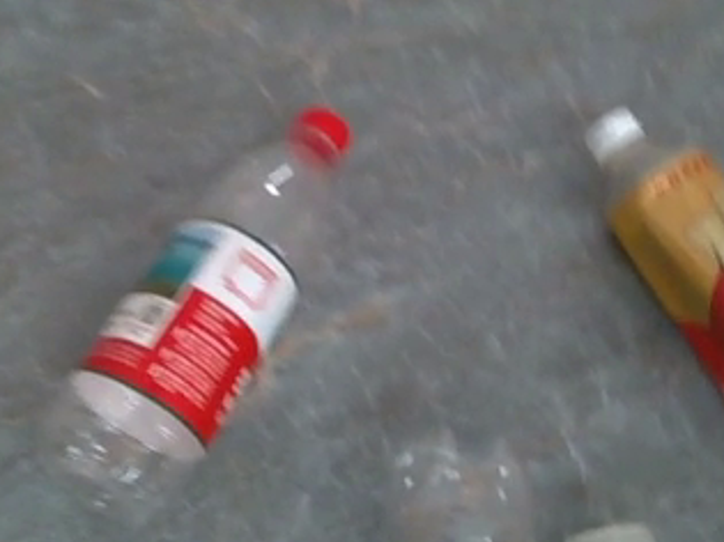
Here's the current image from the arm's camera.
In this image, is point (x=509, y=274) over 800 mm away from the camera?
No.
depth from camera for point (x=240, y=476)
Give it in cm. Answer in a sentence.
Measured from the camera, point (x=240, y=476) is 41.8 cm away.
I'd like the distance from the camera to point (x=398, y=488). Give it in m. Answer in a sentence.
Point (x=398, y=488) has a depth from the camera of 0.429 m.
